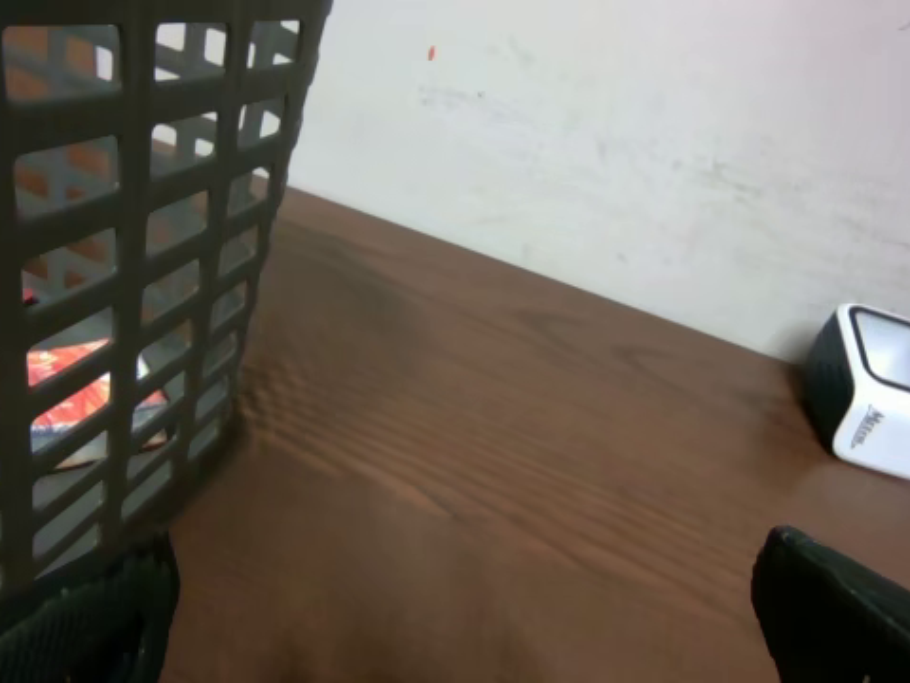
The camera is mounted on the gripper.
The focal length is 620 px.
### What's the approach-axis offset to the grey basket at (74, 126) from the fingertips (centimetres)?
6.6 centimetres.

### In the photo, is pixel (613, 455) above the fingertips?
Yes.

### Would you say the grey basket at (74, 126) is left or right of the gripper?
Easy: left.

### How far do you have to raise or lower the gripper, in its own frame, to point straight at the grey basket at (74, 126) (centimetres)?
Go 5.6 centimetres up.

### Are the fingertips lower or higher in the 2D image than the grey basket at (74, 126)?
In the 2D image, the fingertips appear lower than the grey basket at (74, 126).

